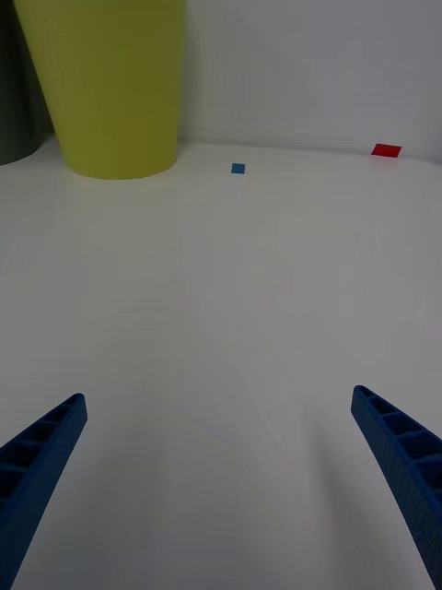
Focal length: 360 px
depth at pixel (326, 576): 15.7 centimetres
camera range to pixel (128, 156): 45.5 centimetres
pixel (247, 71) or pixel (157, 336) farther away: pixel (247, 71)
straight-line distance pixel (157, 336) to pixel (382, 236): 27.8 centimetres
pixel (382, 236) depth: 39.6 centimetres
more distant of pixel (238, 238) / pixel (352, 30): pixel (352, 30)
